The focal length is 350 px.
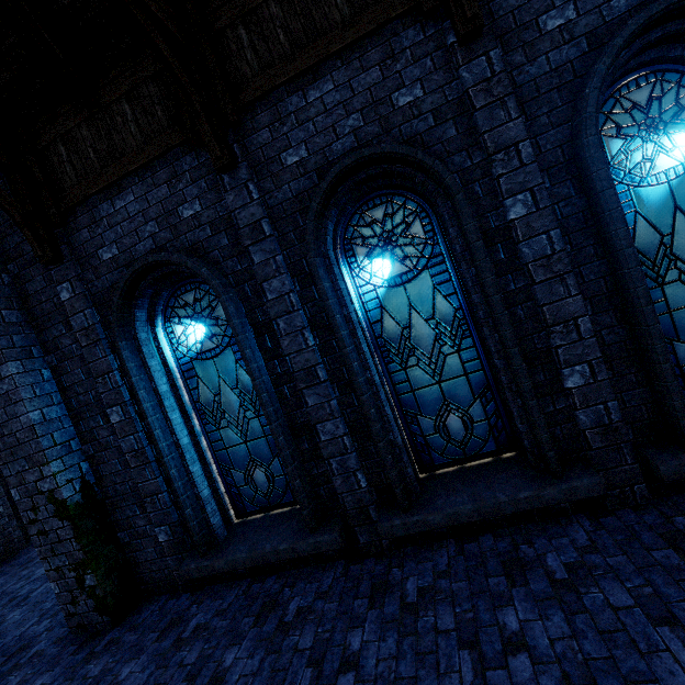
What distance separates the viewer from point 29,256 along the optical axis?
532 centimetres

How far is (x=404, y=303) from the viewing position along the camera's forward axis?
15.0ft

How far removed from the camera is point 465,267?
3945mm

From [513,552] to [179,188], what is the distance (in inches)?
235

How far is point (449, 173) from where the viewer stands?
12.0 ft

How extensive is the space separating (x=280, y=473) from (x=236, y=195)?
392 centimetres

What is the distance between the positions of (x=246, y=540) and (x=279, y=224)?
4.33 metres

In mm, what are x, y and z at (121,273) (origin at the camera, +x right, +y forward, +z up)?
(-3136, 5000, 973)

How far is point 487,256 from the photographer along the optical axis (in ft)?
12.4

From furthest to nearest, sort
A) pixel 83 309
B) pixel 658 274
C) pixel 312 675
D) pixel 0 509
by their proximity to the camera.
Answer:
pixel 0 509
pixel 83 309
pixel 658 274
pixel 312 675

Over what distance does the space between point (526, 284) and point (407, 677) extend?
3.89m

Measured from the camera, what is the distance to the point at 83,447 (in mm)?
5525

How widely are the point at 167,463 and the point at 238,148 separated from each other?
4.27m

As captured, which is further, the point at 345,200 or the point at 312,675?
the point at 345,200

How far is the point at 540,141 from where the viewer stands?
3699 mm

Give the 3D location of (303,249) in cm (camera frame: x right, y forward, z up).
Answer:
(-49, 439, 116)

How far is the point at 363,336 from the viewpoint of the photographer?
15.2 feet

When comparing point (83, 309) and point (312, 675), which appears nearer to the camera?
point (312, 675)

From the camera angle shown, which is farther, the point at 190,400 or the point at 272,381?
the point at 190,400

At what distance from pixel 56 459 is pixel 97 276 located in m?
2.75

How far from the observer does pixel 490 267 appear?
3718 mm

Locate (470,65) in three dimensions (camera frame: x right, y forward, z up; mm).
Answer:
(1338, 3699, 2901)

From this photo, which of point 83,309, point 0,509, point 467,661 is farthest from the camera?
point 0,509
